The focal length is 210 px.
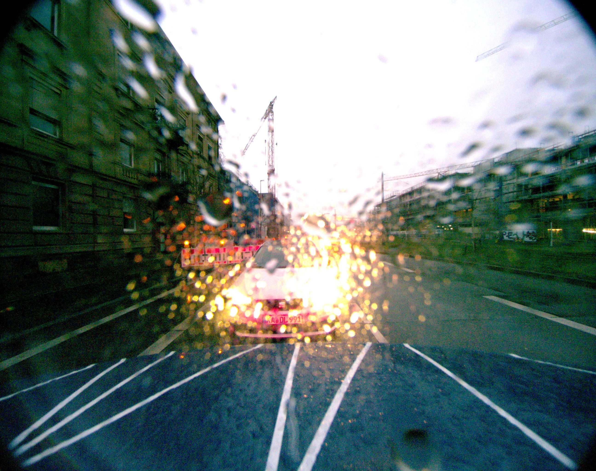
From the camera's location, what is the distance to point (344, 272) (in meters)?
8.94

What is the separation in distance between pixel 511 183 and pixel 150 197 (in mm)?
65582

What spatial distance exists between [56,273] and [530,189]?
66.7 meters

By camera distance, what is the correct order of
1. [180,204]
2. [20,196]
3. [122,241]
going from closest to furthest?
[20,196] < [122,241] < [180,204]

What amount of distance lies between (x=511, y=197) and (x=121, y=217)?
219 feet

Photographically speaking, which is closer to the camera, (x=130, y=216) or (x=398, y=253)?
(x=130, y=216)

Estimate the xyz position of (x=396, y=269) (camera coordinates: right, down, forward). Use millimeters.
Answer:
(4246, 1375, 9089)

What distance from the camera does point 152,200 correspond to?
42.5 feet

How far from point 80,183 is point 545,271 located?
61.8 ft

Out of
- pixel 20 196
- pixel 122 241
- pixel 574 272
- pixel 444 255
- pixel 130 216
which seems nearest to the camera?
pixel 20 196

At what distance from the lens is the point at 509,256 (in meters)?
13.8

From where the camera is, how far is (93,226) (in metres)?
9.51

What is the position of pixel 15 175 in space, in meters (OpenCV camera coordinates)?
(-9.43, -2.08, 6.97)

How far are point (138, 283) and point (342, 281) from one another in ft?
24.2

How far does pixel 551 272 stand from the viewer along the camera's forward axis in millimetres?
7564

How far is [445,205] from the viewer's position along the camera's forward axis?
6498 centimetres

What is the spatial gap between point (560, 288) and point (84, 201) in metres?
17.1

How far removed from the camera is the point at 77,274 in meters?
8.53

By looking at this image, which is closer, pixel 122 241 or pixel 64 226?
pixel 64 226

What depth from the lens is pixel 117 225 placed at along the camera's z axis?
10.7 metres

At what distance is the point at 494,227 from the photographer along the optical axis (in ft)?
161

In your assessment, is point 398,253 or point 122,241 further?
point 398,253

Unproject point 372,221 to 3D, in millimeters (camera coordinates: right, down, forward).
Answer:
(11384, -2539, 32379)
